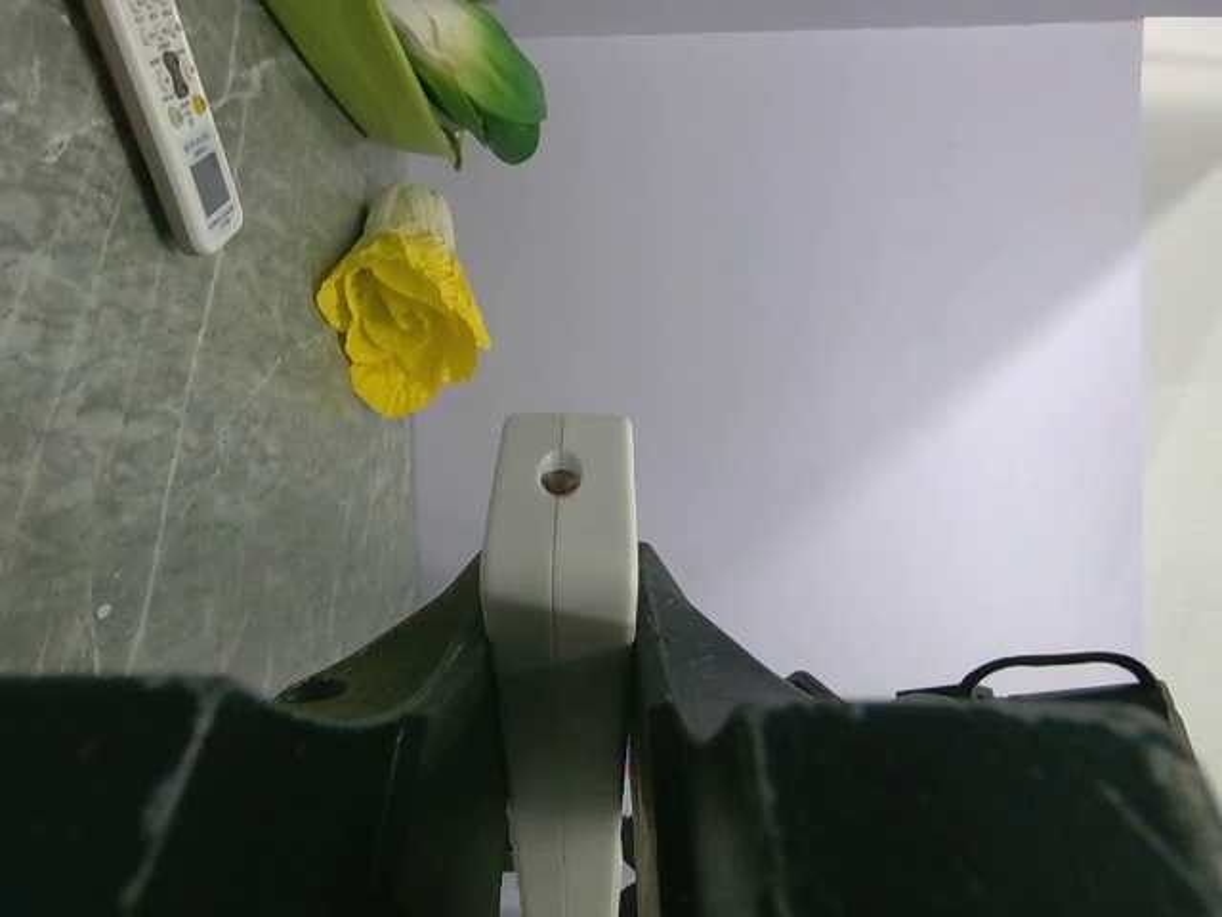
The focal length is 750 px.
Does the yellow-leafed vegetable at column 401, row 321 measure wider than 0.051 m across? Return a boolean. True
Say which is more distant from the camera: the yellow-leafed vegetable at column 401, row 321 or the slim white remote control at column 558, row 631. The yellow-leafed vegetable
Can u tell how long the yellow-leafed vegetable at column 401, row 321 is
Report lengths in m. 0.152 m
Give me the range from the camera to the wider white remote at column 172, row 115. Report lengths in m. 0.311 m
